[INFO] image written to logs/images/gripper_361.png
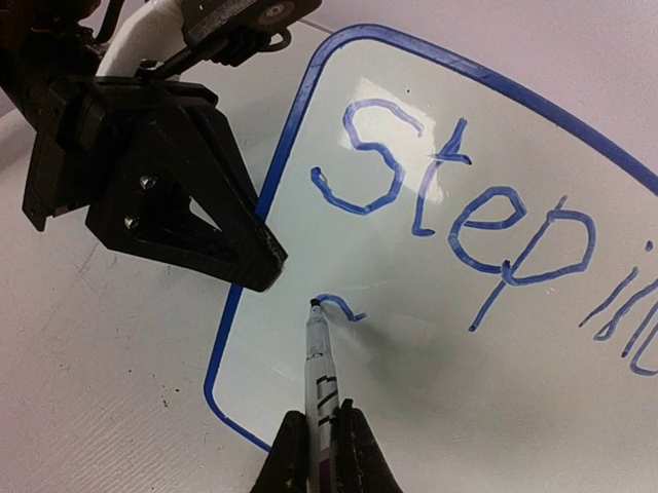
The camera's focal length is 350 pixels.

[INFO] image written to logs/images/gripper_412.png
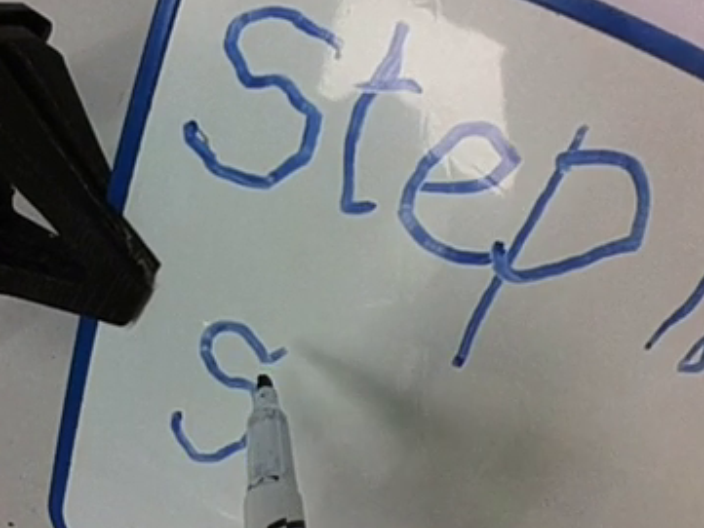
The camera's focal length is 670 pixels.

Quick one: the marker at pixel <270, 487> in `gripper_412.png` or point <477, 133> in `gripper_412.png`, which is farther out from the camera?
Point <477, 133> in `gripper_412.png`

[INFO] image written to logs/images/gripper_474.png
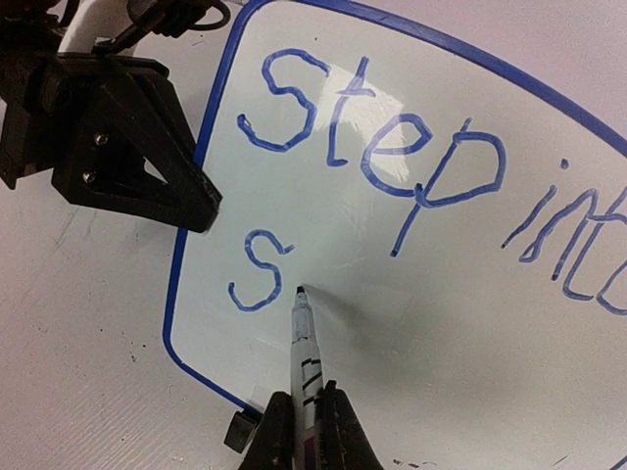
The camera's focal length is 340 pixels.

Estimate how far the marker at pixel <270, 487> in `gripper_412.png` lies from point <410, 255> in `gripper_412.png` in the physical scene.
5.8 centimetres

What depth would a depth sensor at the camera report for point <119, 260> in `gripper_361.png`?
25.9 centimetres

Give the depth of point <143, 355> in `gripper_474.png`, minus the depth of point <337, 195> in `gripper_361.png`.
8.9 centimetres

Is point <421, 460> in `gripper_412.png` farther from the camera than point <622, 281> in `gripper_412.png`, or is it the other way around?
Point <421, 460> in `gripper_412.png`

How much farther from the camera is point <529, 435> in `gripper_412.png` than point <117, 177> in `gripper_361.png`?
2.3 centimetres

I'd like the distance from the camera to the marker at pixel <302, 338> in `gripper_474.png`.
10.8 centimetres

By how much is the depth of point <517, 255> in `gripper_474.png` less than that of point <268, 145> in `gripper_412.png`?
3.6 centimetres

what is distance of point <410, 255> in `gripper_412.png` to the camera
14.0 centimetres

